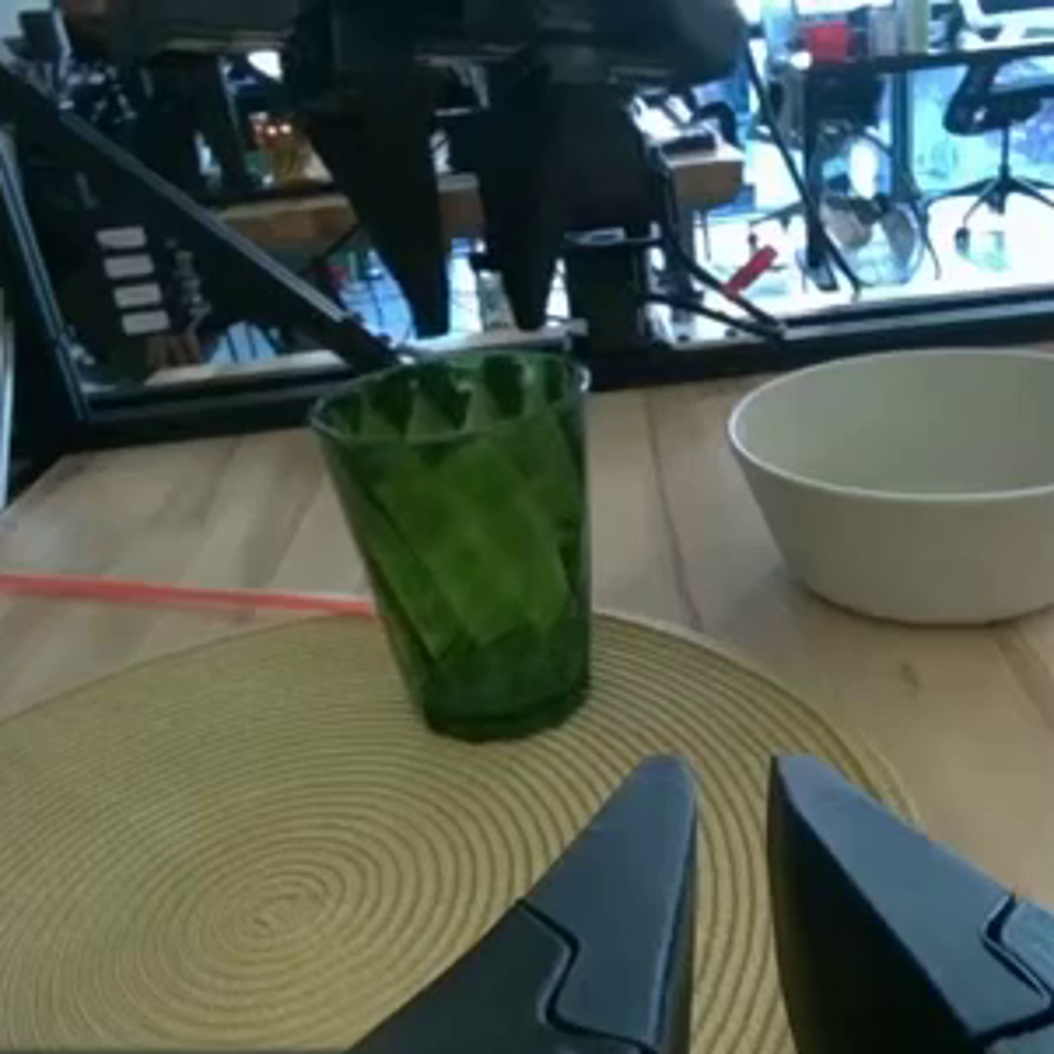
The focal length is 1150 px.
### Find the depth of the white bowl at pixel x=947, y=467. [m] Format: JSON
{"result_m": 0.517}

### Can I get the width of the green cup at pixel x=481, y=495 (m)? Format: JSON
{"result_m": 0.072}

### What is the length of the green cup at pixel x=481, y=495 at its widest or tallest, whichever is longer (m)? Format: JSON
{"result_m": 0.132}

